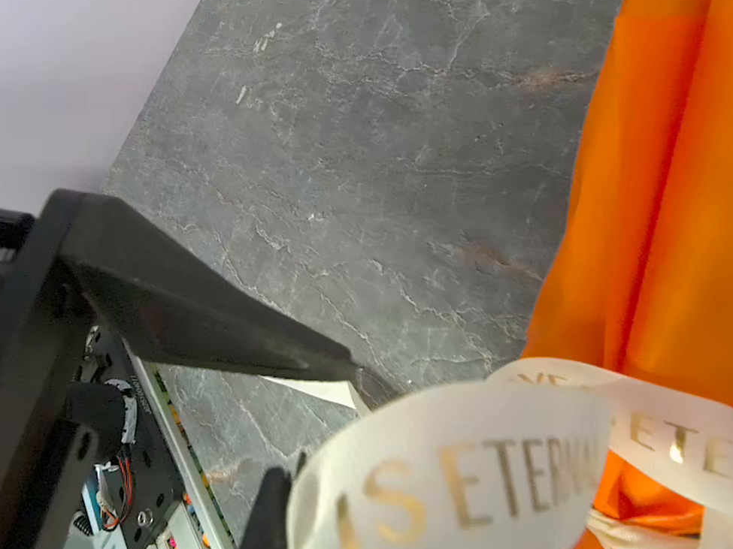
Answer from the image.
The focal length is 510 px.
Question: Which one is closer to the lens, the point at x=193, y=224 or the point at x=476, y=396, in this image?
Answer: the point at x=476, y=396

Question: I'd like to know which is nearer the camera: the point at x=338, y=350 or the point at x=569, y=116.
Answer: the point at x=338, y=350

Question: Estimate depth: the point at x=300, y=5.
Answer: about 42.9 cm

Question: Answer this for the image: the point at x=392, y=535 closer to the camera than the point at x=353, y=7?
Answer: yep

Question: The point at x=300, y=5 and the point at x=338, y=350: distance?
Answer: about 38.2 cm

